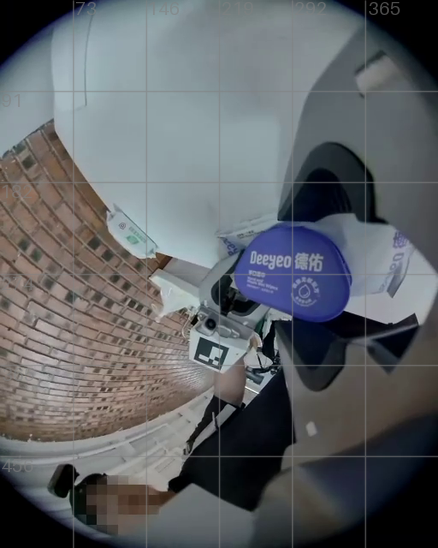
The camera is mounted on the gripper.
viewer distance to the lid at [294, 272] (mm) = 85
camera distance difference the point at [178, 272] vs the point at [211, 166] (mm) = 547
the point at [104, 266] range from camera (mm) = 468
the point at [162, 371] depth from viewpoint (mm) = 994
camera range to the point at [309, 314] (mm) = 76
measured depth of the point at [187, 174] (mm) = 147
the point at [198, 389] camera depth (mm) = 2134
